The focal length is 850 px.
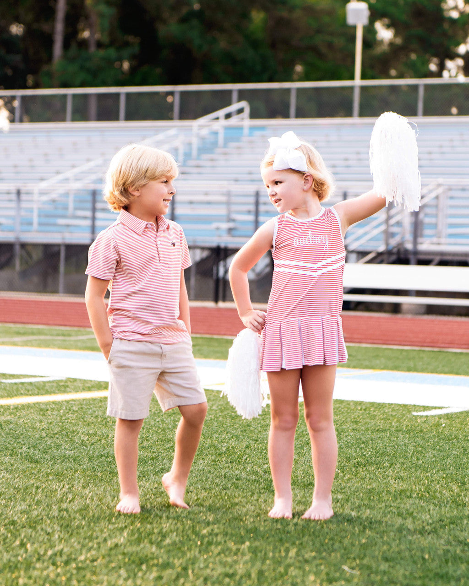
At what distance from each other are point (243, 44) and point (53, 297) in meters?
20.6

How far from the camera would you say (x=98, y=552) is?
263cm

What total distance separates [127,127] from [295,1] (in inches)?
716

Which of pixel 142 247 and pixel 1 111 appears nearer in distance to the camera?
pixel 142 247

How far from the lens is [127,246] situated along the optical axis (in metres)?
3.16

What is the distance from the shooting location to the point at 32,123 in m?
22.8

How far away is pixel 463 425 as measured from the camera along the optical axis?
4.89 meters

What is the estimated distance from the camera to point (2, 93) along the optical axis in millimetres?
22688

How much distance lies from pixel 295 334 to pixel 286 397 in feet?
0.79

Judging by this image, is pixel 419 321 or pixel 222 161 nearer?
pixel 419 321

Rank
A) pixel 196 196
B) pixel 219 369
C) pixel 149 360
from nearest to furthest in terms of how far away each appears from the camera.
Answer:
pixel 149 360
pixel 219 369
pixel 196 196

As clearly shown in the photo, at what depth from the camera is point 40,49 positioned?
120 feet

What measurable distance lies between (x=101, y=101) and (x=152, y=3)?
14.5 meters

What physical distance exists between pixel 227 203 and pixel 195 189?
73cm

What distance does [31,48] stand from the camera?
36.3m

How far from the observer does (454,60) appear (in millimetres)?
38406

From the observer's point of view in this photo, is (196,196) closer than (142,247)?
No

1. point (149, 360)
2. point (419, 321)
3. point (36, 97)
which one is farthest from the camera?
point (36, 97)

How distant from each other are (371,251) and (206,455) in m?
11.9

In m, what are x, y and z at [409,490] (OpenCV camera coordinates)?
(0.72, 0.81, 3.48)

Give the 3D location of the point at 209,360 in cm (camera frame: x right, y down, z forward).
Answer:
(-23, 62, 775)

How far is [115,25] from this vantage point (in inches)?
1371

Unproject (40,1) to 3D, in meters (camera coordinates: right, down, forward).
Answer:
(-8.28, -12.44, 36.00)
